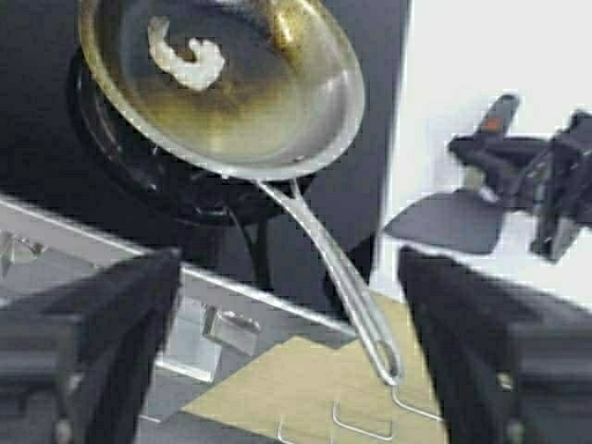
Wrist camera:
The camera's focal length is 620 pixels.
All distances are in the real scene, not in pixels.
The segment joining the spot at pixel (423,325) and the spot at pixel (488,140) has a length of 0.42m.
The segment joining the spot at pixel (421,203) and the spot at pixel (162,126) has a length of 0.21m.
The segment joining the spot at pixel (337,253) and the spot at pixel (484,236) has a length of 0.17m.
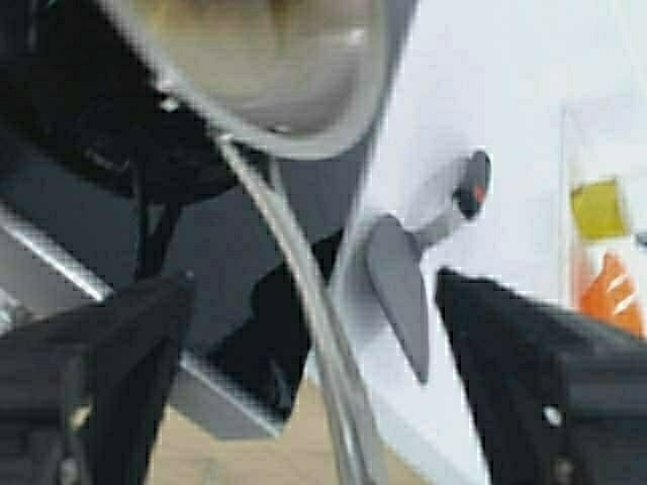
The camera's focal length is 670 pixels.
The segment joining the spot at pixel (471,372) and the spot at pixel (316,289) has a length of 0.14m.
